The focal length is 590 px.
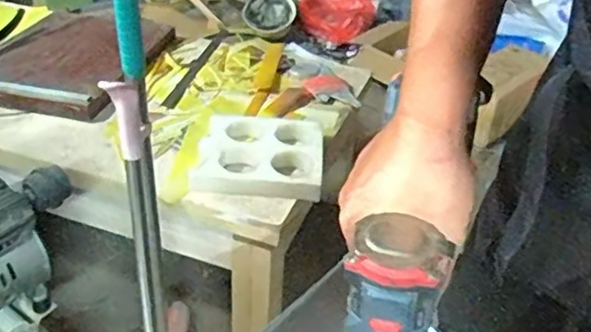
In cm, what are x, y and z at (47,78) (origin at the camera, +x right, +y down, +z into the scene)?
(-58.6, -20.8, 136.1)

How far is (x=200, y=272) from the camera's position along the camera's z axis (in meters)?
1.477

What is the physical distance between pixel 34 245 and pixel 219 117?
1.718ft

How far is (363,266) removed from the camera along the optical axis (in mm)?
365

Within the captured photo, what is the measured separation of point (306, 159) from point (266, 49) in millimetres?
588

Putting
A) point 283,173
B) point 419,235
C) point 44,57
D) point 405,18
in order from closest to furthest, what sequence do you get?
1. point 419,235
2. point 283,173
3. point 44,57
4. point 405,18

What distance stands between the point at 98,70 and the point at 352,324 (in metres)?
1.177

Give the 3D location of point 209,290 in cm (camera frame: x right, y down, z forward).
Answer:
(-21.3, 30.6, 145.8)

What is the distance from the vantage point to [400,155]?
0.405m

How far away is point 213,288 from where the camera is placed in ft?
4.798

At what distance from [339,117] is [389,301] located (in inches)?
39.49

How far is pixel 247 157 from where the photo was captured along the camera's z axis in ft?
3.776

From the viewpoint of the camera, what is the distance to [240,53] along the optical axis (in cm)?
159.0

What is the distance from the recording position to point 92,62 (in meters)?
1.413

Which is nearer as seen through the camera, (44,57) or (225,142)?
(225,142)

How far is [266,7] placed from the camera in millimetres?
2665

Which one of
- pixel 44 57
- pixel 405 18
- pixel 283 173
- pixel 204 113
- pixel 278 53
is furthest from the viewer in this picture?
pixel 405 18

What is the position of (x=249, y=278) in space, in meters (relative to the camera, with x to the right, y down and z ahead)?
(-0.090, 0.215, 1.141)

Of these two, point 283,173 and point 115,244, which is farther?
point 115,244

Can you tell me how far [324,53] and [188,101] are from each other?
1.335 meters

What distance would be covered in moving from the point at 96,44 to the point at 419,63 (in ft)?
4.222

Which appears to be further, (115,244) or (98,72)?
(115,244)

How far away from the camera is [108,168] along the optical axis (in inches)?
44.93
